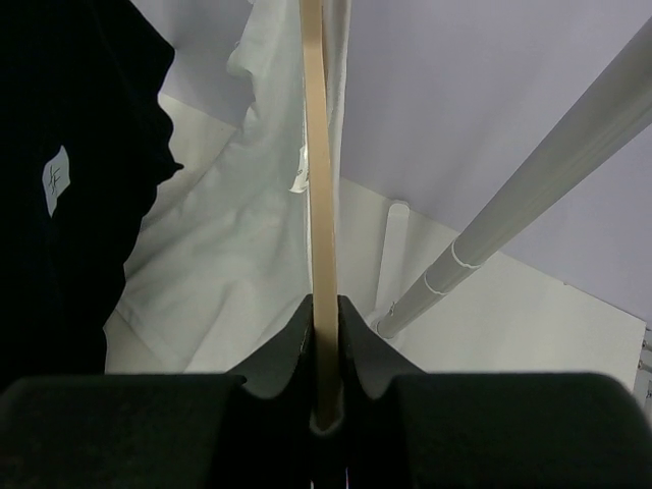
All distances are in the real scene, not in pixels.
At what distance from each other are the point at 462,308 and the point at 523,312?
8.5cm

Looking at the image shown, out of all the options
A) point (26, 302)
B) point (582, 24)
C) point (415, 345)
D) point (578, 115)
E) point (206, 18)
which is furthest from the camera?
point (415, 345)

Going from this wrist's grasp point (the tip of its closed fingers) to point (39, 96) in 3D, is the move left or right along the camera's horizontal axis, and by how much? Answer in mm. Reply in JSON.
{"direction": "left", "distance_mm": 209}

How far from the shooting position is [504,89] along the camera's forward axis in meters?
0.349

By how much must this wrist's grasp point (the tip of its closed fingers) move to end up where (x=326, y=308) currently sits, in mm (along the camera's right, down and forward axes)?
(1, -2, -33)

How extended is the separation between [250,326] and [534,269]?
15.85 inches

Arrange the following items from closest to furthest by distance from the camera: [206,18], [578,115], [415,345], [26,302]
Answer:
1. [578,115]
2. [26,302]
3. [206,18]
4. [415,345]

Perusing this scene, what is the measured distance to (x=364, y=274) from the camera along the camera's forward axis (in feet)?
1.786

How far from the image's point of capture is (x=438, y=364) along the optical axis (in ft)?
1.661

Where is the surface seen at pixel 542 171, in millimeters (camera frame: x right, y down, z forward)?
(78, -28, 145)

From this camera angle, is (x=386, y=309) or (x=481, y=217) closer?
(x=481, y=217)

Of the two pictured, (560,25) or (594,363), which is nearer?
(560,25)

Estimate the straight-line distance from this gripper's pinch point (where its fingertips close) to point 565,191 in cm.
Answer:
10.0

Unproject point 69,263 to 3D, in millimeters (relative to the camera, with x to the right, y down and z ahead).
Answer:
(-259, 14, 393)

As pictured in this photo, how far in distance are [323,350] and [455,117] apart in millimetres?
356

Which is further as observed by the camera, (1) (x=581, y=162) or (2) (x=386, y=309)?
(2) (x=386, y=309)

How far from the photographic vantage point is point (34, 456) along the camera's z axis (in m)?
0.030

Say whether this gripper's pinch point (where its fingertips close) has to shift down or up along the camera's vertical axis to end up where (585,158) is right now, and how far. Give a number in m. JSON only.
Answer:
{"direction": "up", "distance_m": 0.049}

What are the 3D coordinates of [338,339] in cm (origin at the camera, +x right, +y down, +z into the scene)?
(0.2, 2.6, 11.2)

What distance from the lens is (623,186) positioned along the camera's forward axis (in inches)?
14.95

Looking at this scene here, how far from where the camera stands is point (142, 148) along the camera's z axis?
0.448 meters

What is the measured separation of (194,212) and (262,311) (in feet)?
0.569

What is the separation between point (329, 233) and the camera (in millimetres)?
122

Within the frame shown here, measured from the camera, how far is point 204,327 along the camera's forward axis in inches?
19.88

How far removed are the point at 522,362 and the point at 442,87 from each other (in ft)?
1.182

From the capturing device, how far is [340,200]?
582 mm

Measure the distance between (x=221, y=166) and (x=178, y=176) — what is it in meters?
0.064
